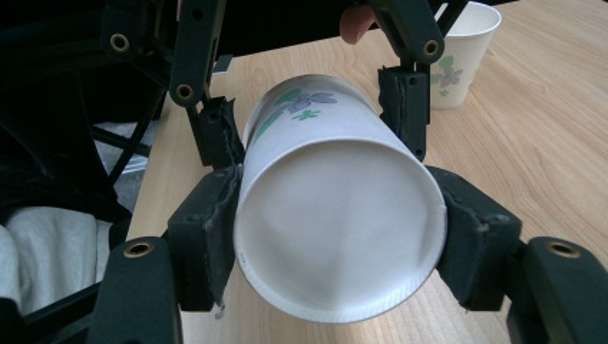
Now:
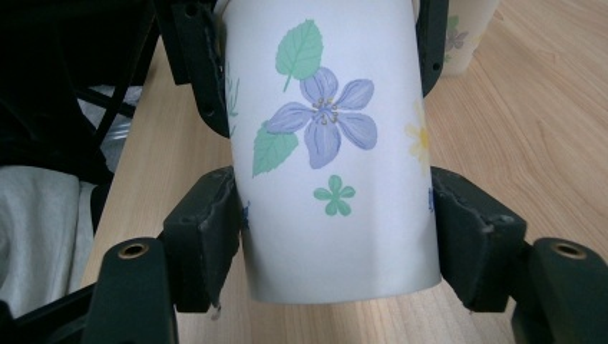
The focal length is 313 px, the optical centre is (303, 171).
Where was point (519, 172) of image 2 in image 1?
[523, 198]
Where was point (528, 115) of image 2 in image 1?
[525, 143]
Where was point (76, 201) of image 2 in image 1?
[95, 240]
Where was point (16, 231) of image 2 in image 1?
[40, 272]
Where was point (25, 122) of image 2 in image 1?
[43, 164]
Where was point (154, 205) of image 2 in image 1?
hidden
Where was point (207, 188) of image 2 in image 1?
on the gripper
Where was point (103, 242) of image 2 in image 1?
hidden
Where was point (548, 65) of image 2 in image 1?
[539, 95]
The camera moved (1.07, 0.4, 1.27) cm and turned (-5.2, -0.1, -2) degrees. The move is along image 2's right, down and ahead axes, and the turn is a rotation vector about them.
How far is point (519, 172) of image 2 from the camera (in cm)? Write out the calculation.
Same point in image 1: (523, 198)
Lens distortion: small
With the camera's turn undone = (523, 198) rotated by (5.2, 0.1, 2) degrees = (522, 177)
Shift in y = 177 - 172 = 5 px, too small to triangulate
Depth by eye ≈ 21.9 cm
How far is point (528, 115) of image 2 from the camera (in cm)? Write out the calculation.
Same point in image 1: (525, 143)
Lens distortion: small
With the camera's turn undone = (525, 143) rotated by (5.2, 0.1, 2) degrees = (530, 122)
Shift in y = 122 - 115 = 7 px, too small to triangulate
Depth by eye ≈ 25.2 cm
